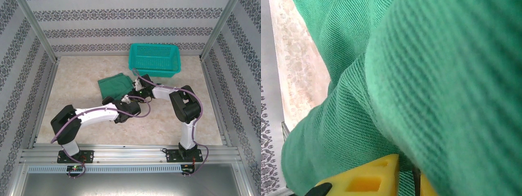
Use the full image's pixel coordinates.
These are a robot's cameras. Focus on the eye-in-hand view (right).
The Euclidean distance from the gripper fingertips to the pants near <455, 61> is 58 millimeters.
